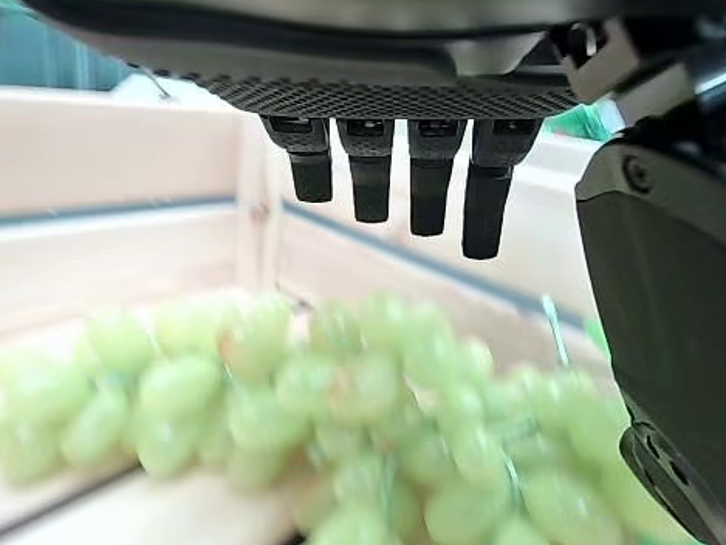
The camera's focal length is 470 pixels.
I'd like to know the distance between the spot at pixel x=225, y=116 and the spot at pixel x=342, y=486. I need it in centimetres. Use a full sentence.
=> The segment joining the spot at pixel x=225, y=116 and the spot at pixel x=342, y=486 has a length of 26.5cm.
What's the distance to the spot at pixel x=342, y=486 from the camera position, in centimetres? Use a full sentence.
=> The distance between the lens and the spot at pixel x=342, y=486 is 15.8cm.
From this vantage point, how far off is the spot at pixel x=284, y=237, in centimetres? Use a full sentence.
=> The estimated depth of the spot at pixel x=284, y=237 from the camera is 32.4cm.
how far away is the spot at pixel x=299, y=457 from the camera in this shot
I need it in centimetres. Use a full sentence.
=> The photo places the spot at pixel x=299, y=457 at a depth of 18.1cm.
